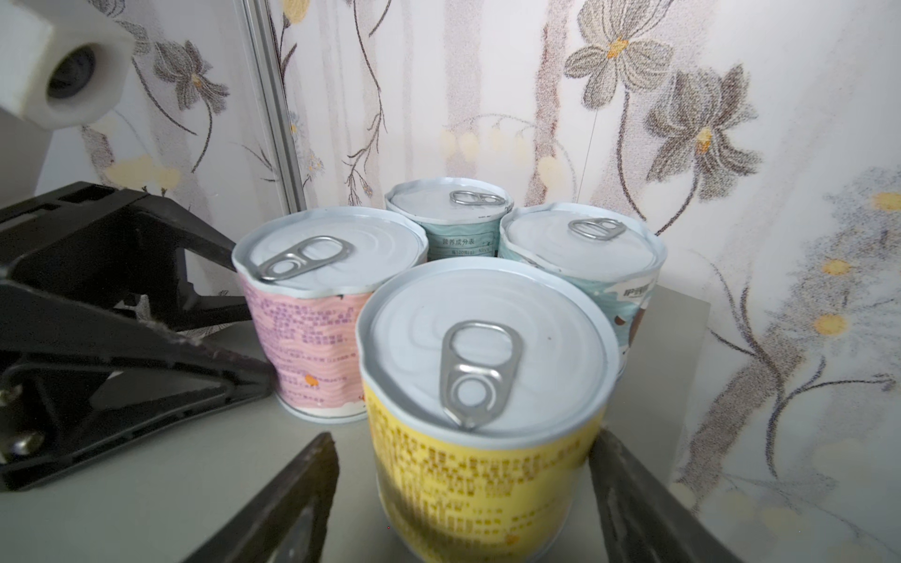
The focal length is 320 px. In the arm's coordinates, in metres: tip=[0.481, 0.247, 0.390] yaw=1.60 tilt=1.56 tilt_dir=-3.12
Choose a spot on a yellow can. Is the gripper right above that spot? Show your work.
Yellow can: at (482, 390)
Spot straight below the gripper: (459, 452)
Offset right in the image ~ 0.005 m
Offset up in the image ~ -0.005 m (measured in the arm's xy plane; from this camera angle, the point appears above the landing spot)
Image right, in the arm's axes = (cos(yaw), sin(yaw)) = (cos(1.60), sin(1.60)) = (-0.029, 1.000)
Image up, in the arm's axes = (-sin(yaw), cos(yaw)) = (-1.000, -0.029)
Move = offset right * image right + offset up * image up = 0.005 * (-0.029, 1.000) + (-0.005) * (-1.000, -0.029) = (0.005, 0.005) m
Goal = tip + move = (0.481, 0.247) + (0.005, 0.005) = (0.486, 0.252) m
Distance to move = sqrt(0.005**2 + 0.005**2) = 0.007 m
Lined up (within 0.02 m)? 0.007 < 0.02, so yes
